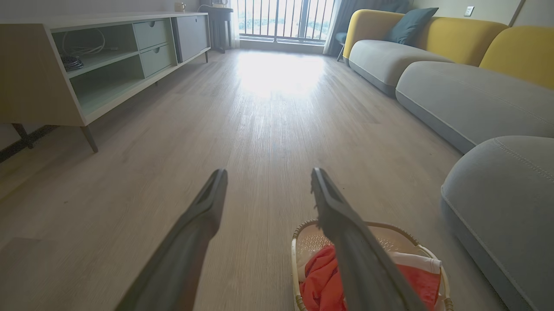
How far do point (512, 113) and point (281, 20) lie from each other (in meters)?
3.321

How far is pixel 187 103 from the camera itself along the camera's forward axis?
143.5 centimetres

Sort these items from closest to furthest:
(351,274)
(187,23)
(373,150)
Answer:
(351,274), (373,150), (187,23)

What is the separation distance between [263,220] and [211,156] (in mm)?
423

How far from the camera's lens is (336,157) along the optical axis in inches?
39.66

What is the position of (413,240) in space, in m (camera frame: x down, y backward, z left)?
(0.209, -0.475, -0.316)

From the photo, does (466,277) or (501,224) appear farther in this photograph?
(466,277)

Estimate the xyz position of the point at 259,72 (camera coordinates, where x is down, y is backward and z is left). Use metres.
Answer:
(-0.825, -2.251, 0.168)

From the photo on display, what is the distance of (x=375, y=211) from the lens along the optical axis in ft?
2.445

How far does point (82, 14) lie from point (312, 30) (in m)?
3.173

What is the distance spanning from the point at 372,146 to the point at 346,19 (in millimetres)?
2924

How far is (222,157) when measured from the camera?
3.155 ft

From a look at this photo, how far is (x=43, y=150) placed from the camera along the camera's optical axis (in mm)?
928

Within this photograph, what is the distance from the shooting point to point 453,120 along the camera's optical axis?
1101 millimetres

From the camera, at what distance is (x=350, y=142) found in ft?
3.716

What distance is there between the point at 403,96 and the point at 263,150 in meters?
1.194

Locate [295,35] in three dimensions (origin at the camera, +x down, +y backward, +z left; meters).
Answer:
(-1.911, -3.500, -0.343)

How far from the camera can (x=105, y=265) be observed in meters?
0.537

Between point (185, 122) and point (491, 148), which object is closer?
point (491, 148)

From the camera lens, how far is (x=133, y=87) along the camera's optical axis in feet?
3.706

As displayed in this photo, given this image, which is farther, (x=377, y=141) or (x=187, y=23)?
(x=187, y=23)

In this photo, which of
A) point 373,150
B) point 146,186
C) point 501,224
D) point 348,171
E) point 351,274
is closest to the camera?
point 351,274

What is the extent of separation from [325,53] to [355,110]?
7.340 ft
